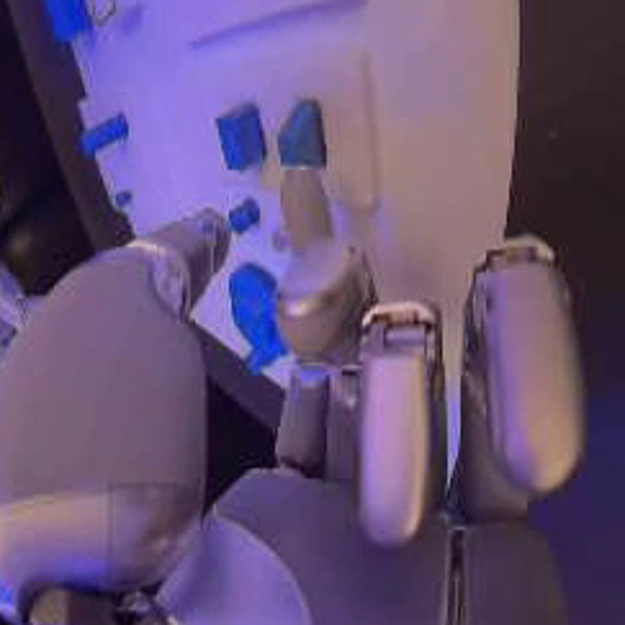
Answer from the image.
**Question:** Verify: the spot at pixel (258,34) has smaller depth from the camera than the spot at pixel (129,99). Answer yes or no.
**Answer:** yes

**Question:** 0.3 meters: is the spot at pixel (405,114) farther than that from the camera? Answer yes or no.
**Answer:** no

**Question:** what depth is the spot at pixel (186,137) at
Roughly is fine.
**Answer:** 0.20 meters

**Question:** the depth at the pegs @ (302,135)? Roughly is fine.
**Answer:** 0.13 meters

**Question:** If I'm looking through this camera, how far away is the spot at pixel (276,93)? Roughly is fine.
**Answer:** 0.14 meters

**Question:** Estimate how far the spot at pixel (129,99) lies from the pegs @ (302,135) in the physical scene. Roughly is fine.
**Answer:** 0.19 meters

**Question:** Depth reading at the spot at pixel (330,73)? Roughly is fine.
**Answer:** 0.12 meters

